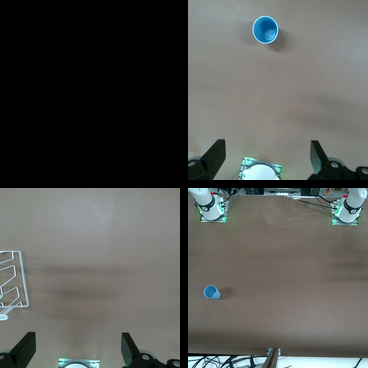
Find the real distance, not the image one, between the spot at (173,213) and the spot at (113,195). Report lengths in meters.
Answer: 0.220 m
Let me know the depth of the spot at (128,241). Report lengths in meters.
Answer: 0.542 m
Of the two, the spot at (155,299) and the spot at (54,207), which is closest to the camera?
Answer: the spot at (54,207)
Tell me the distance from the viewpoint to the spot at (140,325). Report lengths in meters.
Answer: 0.644 m
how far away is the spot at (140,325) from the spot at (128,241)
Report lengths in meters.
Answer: 0.373 m
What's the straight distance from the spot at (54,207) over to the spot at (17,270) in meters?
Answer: 0.272 m
